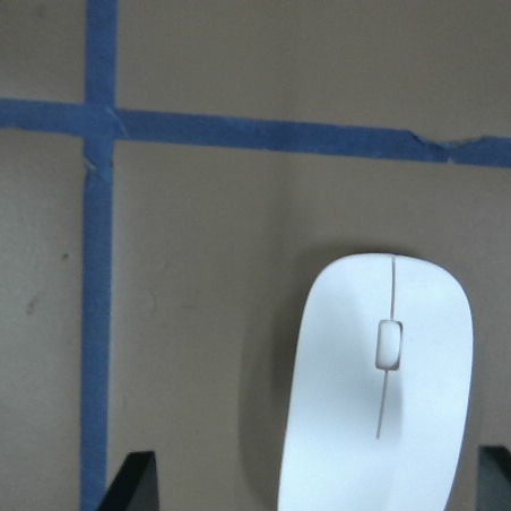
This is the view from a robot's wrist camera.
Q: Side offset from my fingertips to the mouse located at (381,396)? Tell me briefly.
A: That's 2.3 cm right.
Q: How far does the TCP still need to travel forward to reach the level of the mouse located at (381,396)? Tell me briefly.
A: 1.6 cm.
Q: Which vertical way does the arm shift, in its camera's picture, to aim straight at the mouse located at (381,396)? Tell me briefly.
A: The gripper should go up.
